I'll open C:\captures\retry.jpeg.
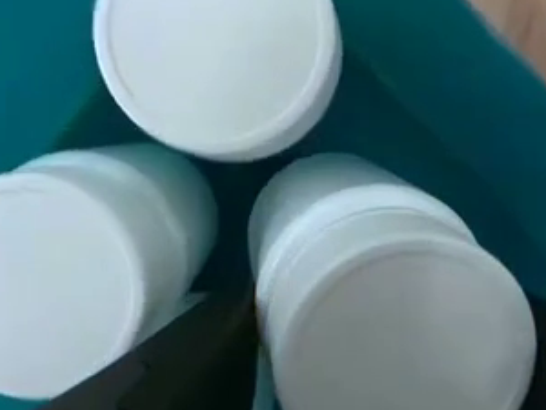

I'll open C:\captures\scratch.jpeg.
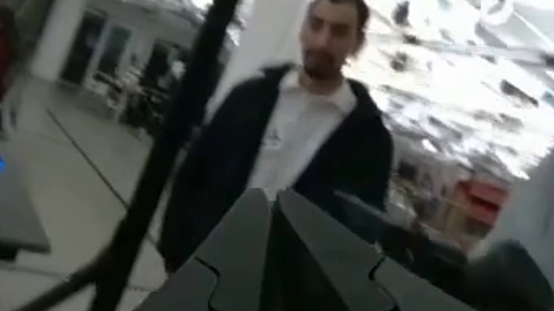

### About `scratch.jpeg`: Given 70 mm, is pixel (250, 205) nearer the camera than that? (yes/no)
No.

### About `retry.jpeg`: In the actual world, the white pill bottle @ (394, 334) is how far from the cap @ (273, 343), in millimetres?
That's roughly 16 mm.

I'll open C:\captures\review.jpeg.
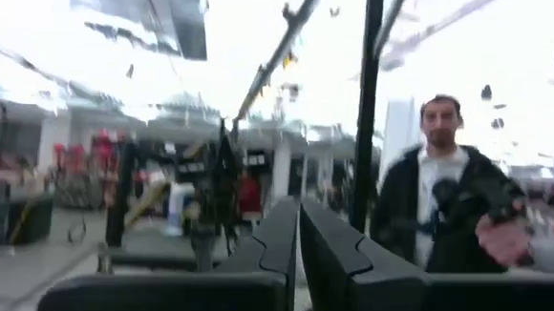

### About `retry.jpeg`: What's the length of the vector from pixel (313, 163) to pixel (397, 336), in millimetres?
Approximately 63 mm.

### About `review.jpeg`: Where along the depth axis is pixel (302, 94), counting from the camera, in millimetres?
Somewhere near 3861 mm.

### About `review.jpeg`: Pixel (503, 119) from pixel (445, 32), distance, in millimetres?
Straight line: 976 mm.

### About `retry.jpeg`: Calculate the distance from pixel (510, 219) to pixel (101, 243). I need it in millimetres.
Somewhere around 114 mm.

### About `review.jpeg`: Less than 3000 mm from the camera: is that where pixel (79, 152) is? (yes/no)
No.

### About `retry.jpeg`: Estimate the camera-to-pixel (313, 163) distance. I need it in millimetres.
134 mm or so.

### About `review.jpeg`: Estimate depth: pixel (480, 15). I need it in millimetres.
2559 mm.

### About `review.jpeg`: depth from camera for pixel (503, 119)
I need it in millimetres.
Looks like 2882 mm.

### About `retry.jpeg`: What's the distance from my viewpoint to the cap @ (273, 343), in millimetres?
Close to 80 mm.

